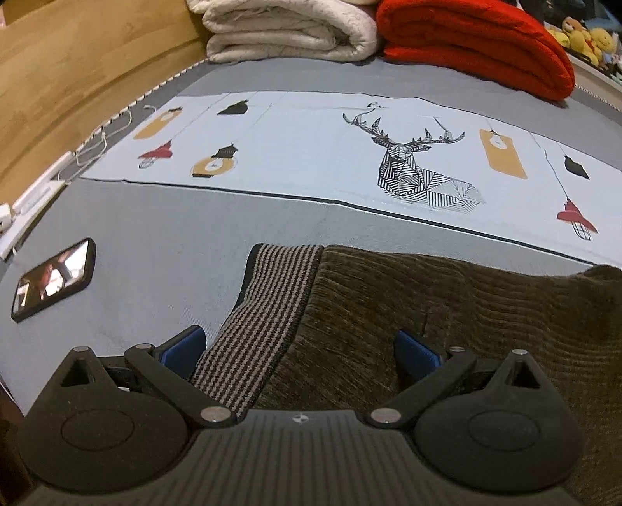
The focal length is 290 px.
What's the straight distance from the waistband at (268, 308) over to the pants at (447, 311)?
1: 88.0 centimeters
2: 22.1 centimeters
3: 11.1 centimeters
4: 44.1 centimeters
3
Please tell me the depth of point (326, 282) as seen from the camera.
1: 33.7 centimeters
2: 72.2 centimeters
3: 154.8 centimeters
4: 15.7 centimeters
4
How far into the scene is the waistband at (268, 308), counting from the camera?
1: 3.4 centimeters
2: 7.1 centimeters
3: 14.9 centimeters
3
What's the camera-distance offset of point (164, 235) beyond point (271, 419)?
1: 22.8 centimeters
2: 4.9 centimeters
3: 10.6 centimeters
4: 48.9 centimeters
1
Tell me how far into the scene the pants at (447, 311) sits, measured from the camera.
1: 30.1 centimeters
2: 16.5 centimeters
2
